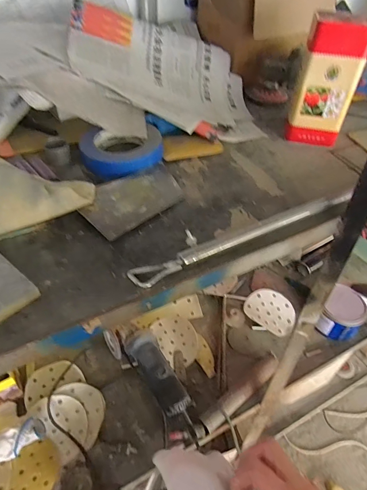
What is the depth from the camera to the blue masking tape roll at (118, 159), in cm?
48.4
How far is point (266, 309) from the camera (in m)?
0.952
